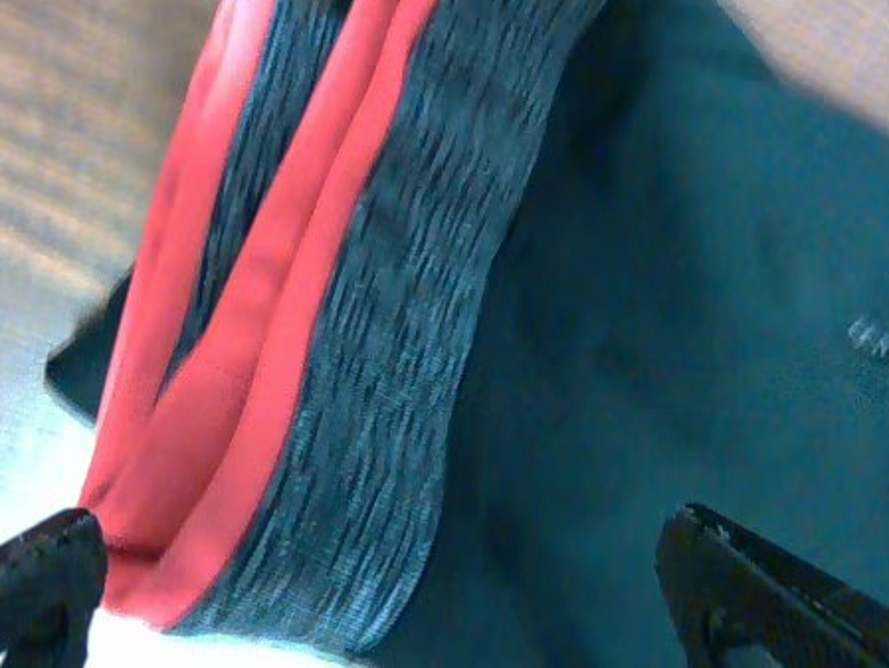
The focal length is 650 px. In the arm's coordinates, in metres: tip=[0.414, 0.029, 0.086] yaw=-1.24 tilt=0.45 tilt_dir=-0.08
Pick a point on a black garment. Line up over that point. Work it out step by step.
Black garment: pixel (743, 341)
Where the gripper would land: (321, 412)
Offset right in the picture ~ 0.139 m
Offset up in the picture ~ 0.019 m
Picture right, in the arm's axes = (cos(yaw), sin(yaw)) = (cos(-1.24), sin(-1.24)) = (0.325, -0.946)
Picture up, in the arm's axes = (-sin(yaw), cos(yaw)) = (0.946, 0.325)
Move = offset right * picture right + offset up * picture up = 0.139 * (0.325, -0.946) + 0.019 * (0.946, 0.325) = (0.063, -0.125) m
New position = tip + move = (0.414, 0.029) + (0.063, -0.125) = (0.477, -0.096) m
Distance to move = sqrt(0.063**2 + (-0.125)**2) = 0.140 m
Lined up before the move (within 0.02 m)? 0.140 >= 0.02, so no
